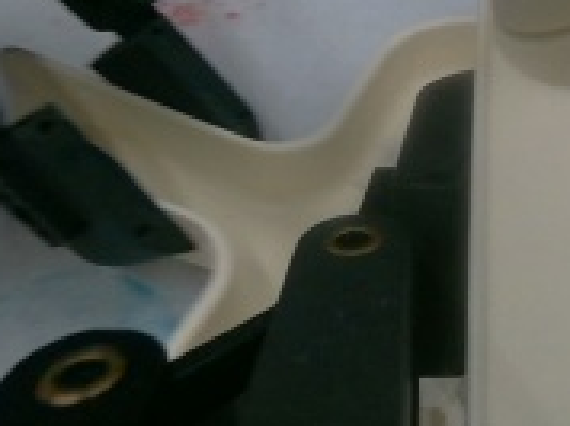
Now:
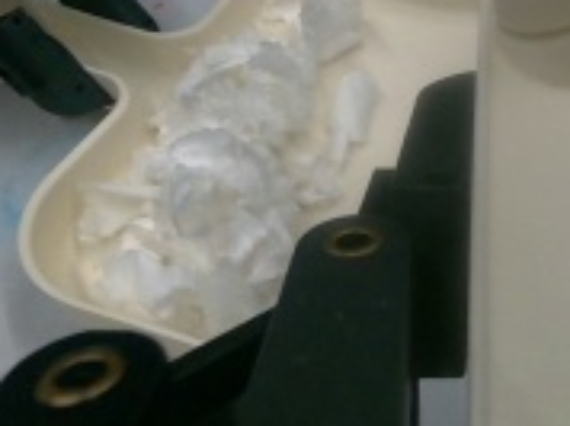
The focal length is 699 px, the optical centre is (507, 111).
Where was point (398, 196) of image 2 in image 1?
on the gripper
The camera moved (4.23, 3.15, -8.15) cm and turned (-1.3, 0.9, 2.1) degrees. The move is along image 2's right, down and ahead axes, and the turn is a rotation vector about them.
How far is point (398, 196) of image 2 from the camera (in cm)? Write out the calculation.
In image 1: it moves with the camera, so can't triangulate
Estimated depth ≈ 8.2 cm
